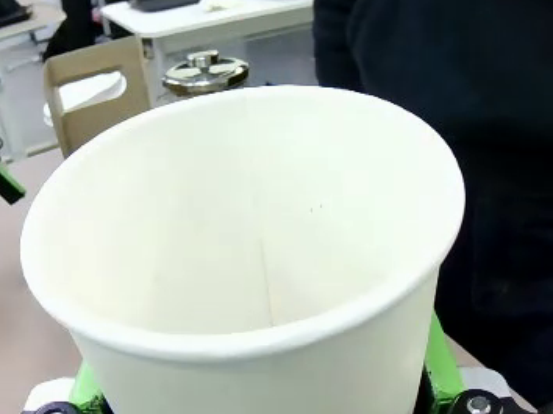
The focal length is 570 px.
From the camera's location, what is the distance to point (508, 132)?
360 millimetres

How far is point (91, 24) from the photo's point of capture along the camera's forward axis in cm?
452.7

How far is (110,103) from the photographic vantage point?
1.598ft

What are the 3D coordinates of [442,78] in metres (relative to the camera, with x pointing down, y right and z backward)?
(-0.088, 0.117, -0.379)

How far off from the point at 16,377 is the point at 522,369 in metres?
0.447

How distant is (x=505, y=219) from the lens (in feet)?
1.419

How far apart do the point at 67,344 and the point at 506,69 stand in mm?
416

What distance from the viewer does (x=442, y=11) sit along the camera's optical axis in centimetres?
35.9

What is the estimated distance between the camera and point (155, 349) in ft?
0.242

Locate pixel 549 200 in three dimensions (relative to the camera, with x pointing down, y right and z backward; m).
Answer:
(-0.003, 0.202, -0.389)

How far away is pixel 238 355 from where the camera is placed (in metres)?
0.073

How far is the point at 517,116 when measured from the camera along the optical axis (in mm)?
349

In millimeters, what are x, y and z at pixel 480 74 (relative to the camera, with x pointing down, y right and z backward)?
(-87, 136, -355)

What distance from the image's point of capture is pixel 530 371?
468mm
